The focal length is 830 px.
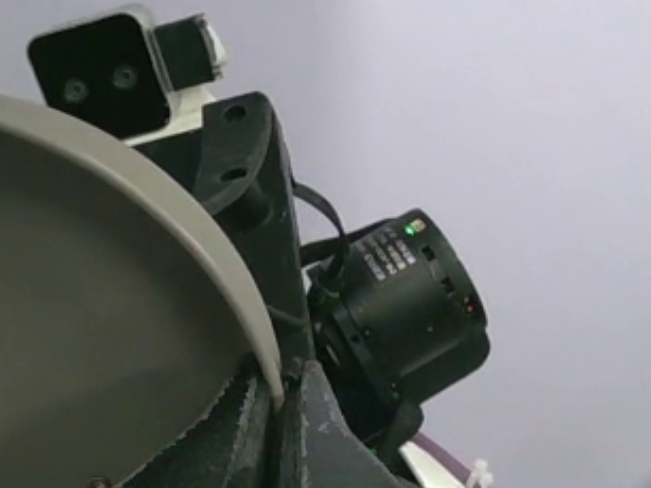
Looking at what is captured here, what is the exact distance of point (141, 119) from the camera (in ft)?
0.95

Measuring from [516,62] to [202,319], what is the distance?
2.234 ft

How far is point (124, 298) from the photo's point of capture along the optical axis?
0.15 meters

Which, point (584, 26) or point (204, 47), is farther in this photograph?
point (584, 26)

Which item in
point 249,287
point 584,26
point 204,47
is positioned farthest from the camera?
point 584,26

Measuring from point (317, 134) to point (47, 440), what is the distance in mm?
636

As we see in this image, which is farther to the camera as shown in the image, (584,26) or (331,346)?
(584,26)

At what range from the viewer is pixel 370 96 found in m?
0.77

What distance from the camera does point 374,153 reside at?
78.5 centimetres

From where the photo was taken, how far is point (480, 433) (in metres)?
0.85

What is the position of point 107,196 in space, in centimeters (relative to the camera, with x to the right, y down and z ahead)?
(-3.7, -0.8, 14.0)

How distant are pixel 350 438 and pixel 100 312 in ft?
0.21

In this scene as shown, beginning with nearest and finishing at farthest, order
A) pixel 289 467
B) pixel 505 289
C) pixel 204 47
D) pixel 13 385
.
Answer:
pixel 289 467
pixel 13 385
pixel 204 47
pixel 505 289

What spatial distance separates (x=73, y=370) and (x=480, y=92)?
672 mm

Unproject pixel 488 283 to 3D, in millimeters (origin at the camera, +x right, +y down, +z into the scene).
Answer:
(161, 39, 819)

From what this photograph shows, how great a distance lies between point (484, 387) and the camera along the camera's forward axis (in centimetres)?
84.4

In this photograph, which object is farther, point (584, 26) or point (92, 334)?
point (584, 26)

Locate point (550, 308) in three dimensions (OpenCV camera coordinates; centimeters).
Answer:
(22.3, 6.5, 82.5)

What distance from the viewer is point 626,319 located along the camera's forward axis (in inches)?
32.75

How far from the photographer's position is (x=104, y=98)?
0.29m

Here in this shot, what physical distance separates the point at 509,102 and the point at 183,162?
0.58 m

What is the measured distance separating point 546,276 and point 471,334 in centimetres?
51.8

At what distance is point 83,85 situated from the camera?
28.7cm
